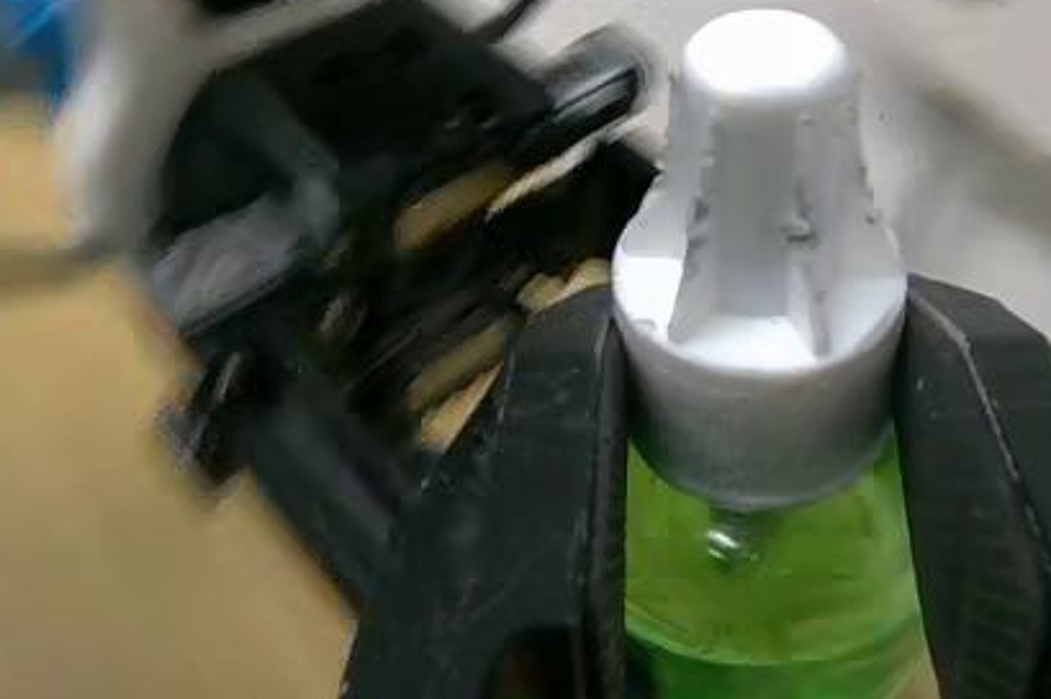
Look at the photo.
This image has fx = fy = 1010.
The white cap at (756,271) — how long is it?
44 mm
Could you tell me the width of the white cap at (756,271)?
24 mm
